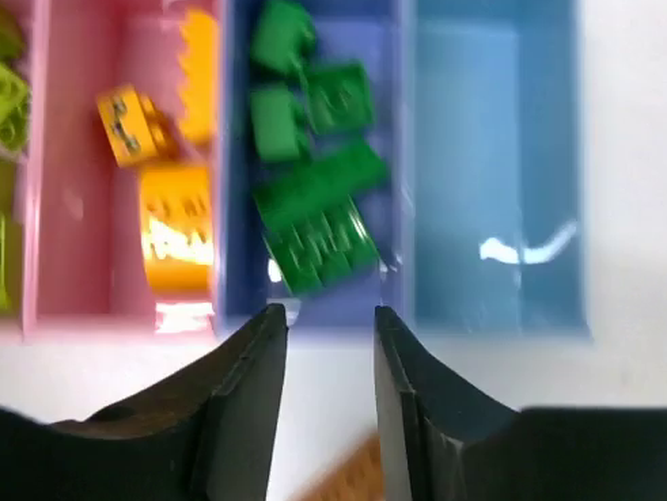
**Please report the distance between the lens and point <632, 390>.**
About 10.9 in from the camera.

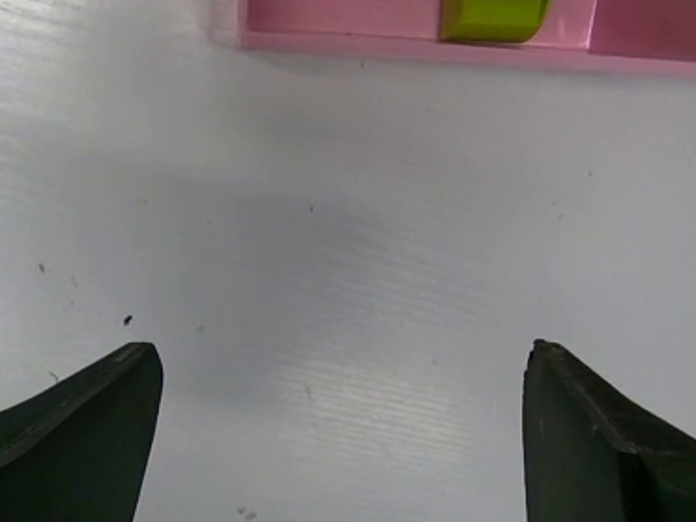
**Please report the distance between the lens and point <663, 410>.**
About 13.9 in from the camera.

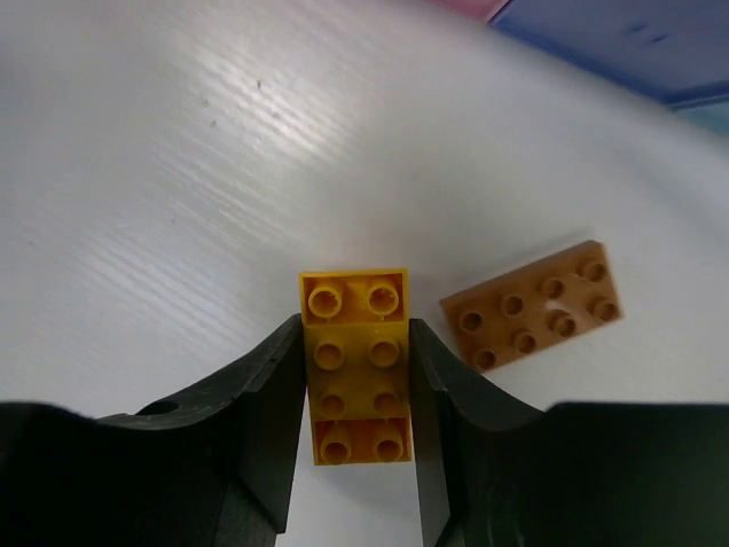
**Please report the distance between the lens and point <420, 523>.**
About 7.8 in from the camera.

